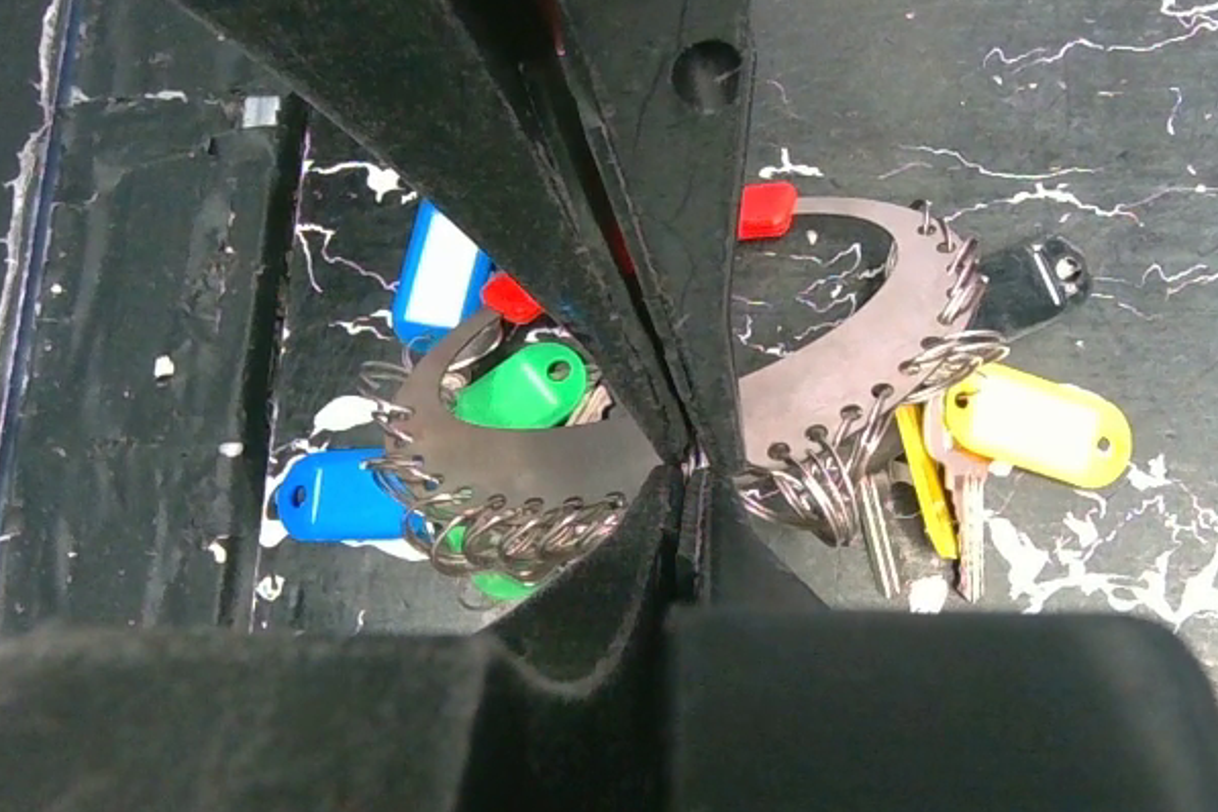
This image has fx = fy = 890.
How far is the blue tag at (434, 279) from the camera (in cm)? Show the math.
Actual span ≈ 2.0 cm
Opposite edges: (403, 271), (478, 291)
Span in the image = √((478 − 403)² + (291 − 271)²) = 78 px
Depth = focal length × actual span / span in the image = 890 × 2.0 / 78 = 22.8 cm
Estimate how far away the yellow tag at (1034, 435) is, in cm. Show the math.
Actual span ≈ 2.2 cm
Opposite edges: (1025, 468), (1051, 382)
Span in the image = √((1051 − 1025)² + (468 − 382)²) = 90 px
Depth = focal length × actual span / span in the image = 890 × 2.2 / 90 = 21.8 cm
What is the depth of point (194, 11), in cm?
7.3
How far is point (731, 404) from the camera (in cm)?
14.0
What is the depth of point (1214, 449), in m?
0.217
